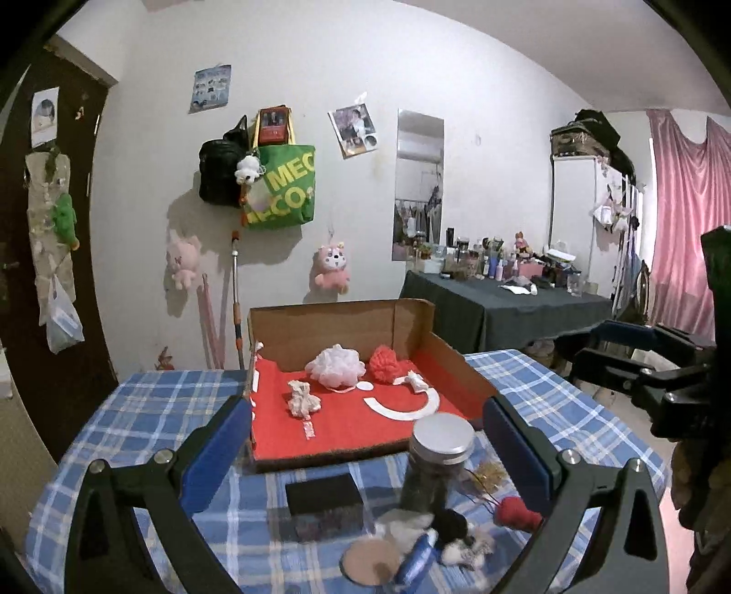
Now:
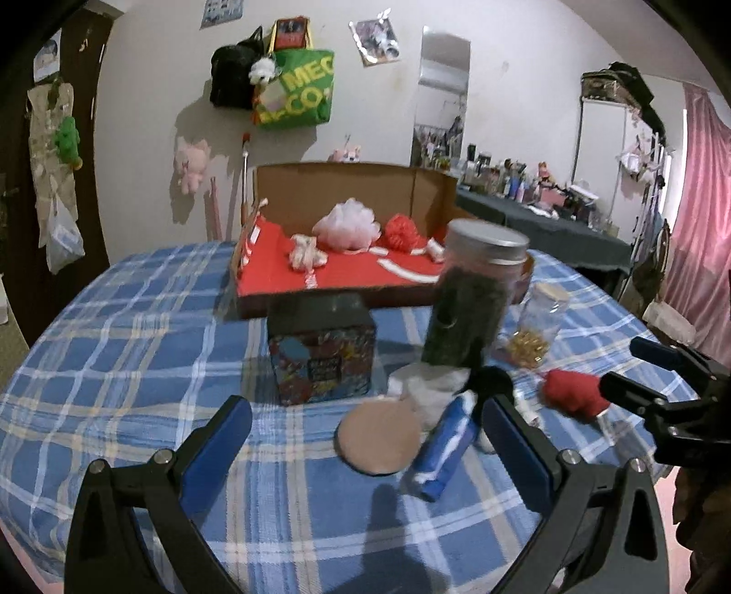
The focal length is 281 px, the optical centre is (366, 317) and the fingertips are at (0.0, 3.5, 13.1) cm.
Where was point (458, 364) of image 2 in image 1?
[426, 507]
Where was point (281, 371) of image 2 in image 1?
[300, 529]
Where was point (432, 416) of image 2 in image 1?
[407, 546]
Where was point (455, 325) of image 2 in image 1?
[420, 492]
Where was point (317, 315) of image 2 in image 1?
[321, 494]
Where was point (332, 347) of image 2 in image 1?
[334, 516]
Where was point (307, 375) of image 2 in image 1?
[317, 528]
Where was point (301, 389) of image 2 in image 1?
[314, 534]
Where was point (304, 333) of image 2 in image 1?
[314, 511]
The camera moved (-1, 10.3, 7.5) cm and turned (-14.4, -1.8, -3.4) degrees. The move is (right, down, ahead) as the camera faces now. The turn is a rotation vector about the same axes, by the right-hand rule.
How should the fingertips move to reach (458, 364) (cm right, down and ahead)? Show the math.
Same point in image 1: (426, 507)
Lens distortion: too large to triangulate
Estimated depth ≈ 19.9 cm
Right of the camera ≈ 6.8 cm
Down from the camera ≈ 3.5 cm
From the fingertips = (right, down, depth) − fingertips = (6.8, 3.5, 19.9) − (0.0, 3.5, 13.1) = (6.8, 0.0, 6.8) cm
If I closed now, would that point be between the fingertips? no
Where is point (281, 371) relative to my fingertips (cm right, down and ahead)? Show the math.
Same point in image 1: (300, 529)
Lens distortion: too large to triangulate
Estimated depth ≈ 17.2 cm
Right of the camera ≈ -5.4 cm
Down from the camera ≈ 3.5 cm
From the fingertips = (right, down, depth) − fingertips = (-5.4, 3.5, 17.2) − (0.0, 3.5, 13.1) = (-5.4, 0.0, 4.1) cm
If I closed now, would that point be between the fingertips? no
